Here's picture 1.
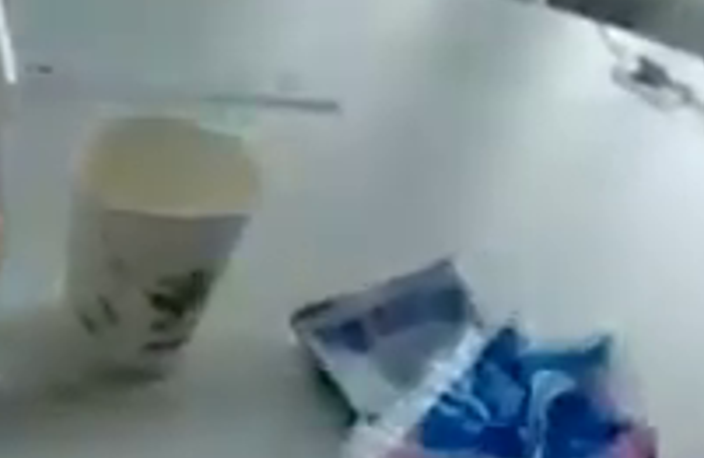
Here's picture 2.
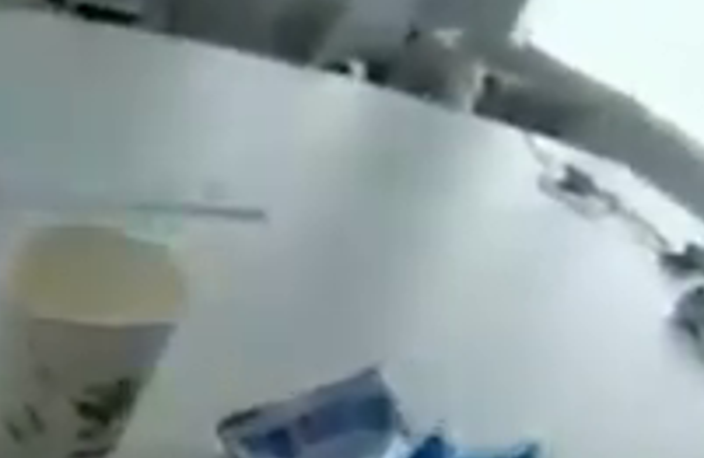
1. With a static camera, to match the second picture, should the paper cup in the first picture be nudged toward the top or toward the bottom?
toward the bottom
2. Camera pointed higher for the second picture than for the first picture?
yes
